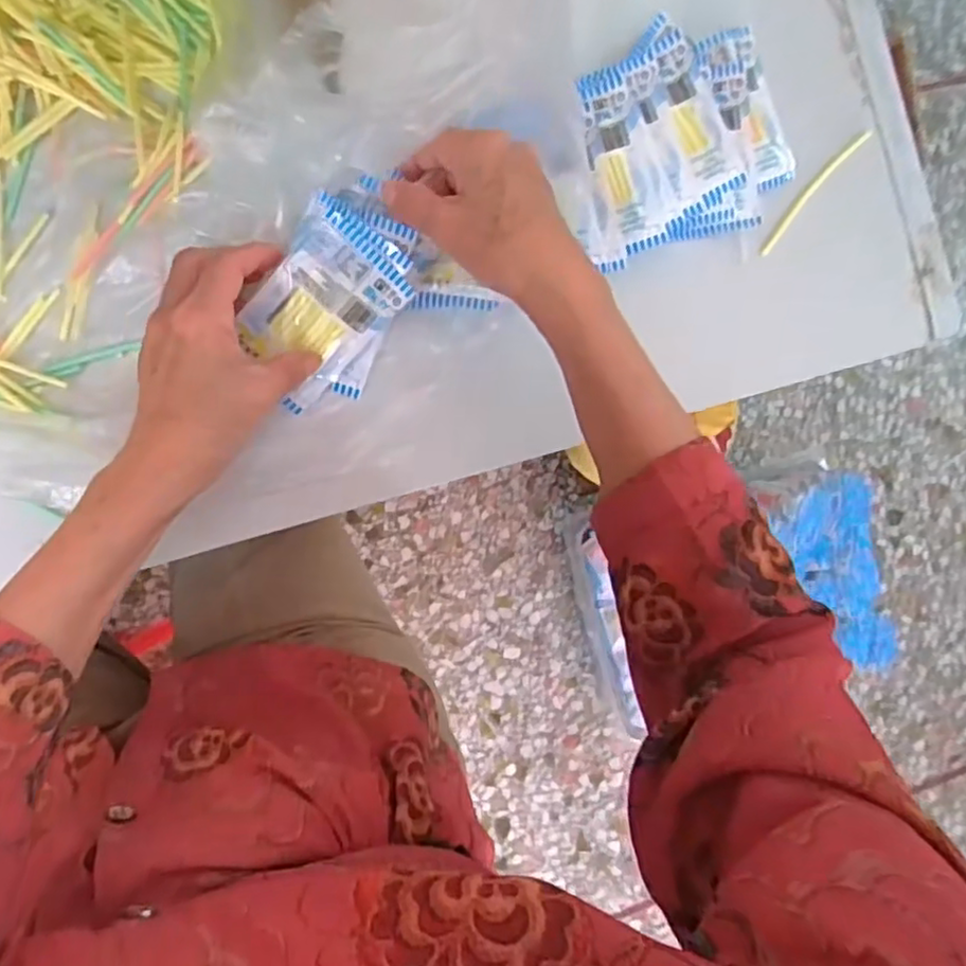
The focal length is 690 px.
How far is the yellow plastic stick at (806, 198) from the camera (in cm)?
48.4
